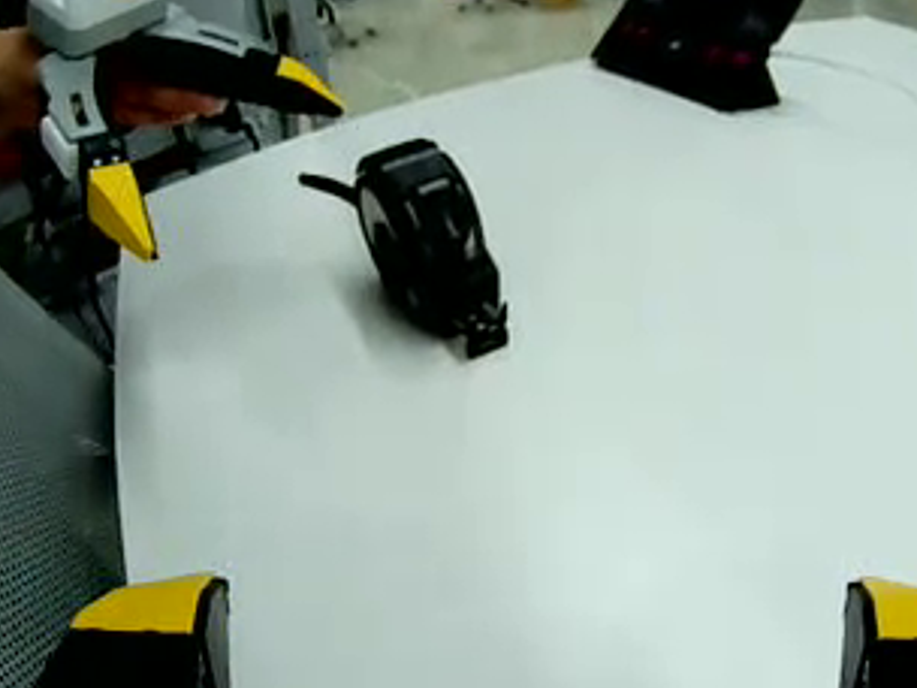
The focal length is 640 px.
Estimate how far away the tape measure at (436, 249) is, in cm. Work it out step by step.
Actual span ≈ 11.5 cm
Edge pixels: (365, 156), (506, 341)
Span in the image = √((506 − 365)² + (341 − 156)²) = 233 px
Depth = focal length × actual span / span in the image = 640 × 11.5 / 233 = 31.6 cm
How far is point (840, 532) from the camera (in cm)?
20.6
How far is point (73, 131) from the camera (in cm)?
22.9
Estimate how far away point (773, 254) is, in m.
0.361
